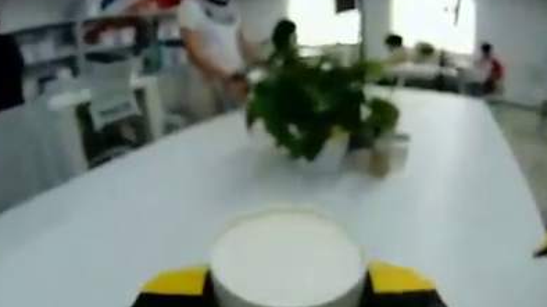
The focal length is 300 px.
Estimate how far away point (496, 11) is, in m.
3.669
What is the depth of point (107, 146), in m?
2.463
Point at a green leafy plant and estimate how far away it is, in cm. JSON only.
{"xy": [310, 102], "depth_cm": 60.8}
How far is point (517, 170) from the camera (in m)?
0.662
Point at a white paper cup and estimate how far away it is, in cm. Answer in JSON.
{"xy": [289, 271], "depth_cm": 8.4}
